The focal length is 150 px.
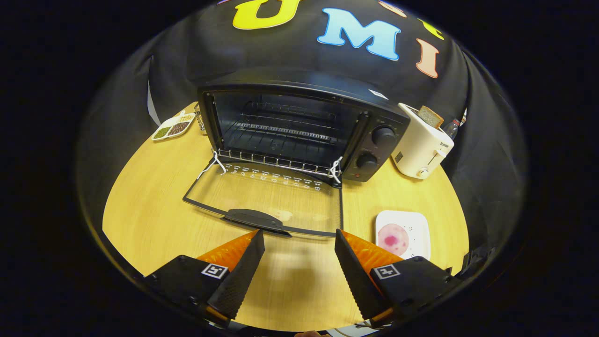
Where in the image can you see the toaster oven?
[300, 126]

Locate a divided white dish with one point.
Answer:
(173, 128)

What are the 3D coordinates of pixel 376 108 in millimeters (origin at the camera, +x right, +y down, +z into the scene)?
(95, -94, 166)

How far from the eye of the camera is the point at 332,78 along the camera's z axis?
0.258 metres

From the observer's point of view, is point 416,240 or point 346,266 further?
point 416,240

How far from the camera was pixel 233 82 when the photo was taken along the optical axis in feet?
0.538

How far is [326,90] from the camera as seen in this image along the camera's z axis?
0.557 ft

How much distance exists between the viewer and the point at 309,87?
166 millimetres

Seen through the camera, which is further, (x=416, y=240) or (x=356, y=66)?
(x=356, y=66)

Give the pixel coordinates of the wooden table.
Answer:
[149, 220]

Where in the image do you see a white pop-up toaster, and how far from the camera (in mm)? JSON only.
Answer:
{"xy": [421, 147], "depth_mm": 286}

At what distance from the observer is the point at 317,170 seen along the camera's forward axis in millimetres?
265

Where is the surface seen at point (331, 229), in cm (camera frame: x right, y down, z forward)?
(4.4, 10.8, 22.5)

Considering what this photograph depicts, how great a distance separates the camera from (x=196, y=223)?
7.42 inches

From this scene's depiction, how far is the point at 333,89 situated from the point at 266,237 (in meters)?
0.265

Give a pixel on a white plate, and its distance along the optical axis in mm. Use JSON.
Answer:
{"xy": [416, 222], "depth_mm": 246}

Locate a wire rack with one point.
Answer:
(281, 161)

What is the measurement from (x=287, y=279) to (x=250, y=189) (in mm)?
189

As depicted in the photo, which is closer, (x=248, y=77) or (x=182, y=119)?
(x=248, y=77)

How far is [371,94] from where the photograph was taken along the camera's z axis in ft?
0.690

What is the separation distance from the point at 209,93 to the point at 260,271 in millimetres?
312

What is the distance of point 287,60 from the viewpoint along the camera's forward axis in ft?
1.487
